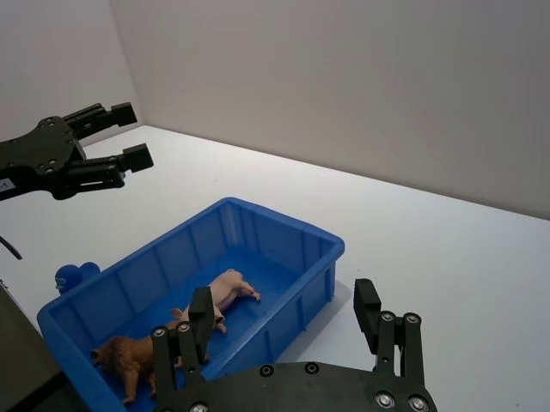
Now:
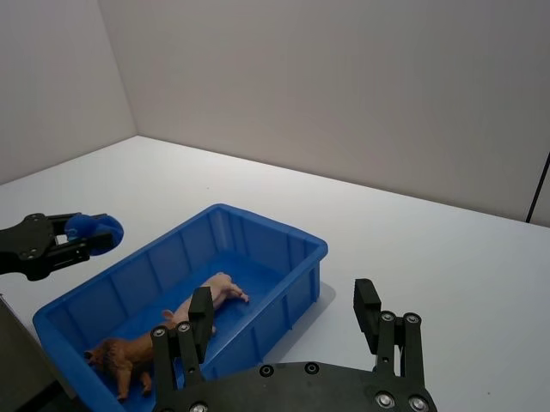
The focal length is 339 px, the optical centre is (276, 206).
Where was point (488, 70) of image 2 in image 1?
[518, 58]
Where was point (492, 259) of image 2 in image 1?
[518, 260]
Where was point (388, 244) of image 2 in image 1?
[406, 241]
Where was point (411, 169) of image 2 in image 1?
[429, 163]
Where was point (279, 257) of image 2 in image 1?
[292, 254]
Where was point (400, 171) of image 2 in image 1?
[418, 165]
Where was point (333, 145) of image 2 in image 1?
[348, 137]
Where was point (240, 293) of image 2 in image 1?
[251, 292]
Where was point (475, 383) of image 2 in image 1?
[503, 393]
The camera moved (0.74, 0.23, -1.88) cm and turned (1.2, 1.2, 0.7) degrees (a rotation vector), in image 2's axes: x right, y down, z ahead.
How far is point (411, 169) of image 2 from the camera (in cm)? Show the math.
Match in image 1: (429, 163)
Lens distortion: small
With the camera's turn undone = (429, 163) rotated by (-1.2, -1.2, -0.7) degrees = (420, 169)
Parallax in x = 420 - 411 = 9 px, too small to triangulate
Estimated depth ~ 55.6 cm
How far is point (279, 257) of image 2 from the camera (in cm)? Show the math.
Match in image 1: (292, 254)
Lens distortion: small
With the camera's turn undone = (292, 254) rotated by (-1.2, -1.2, -0.7) degrees = (286, 261)
Parallax in x = 286 - 279 = 7 px, too small to triangulate
Estimated depth ~ 40.7 cm
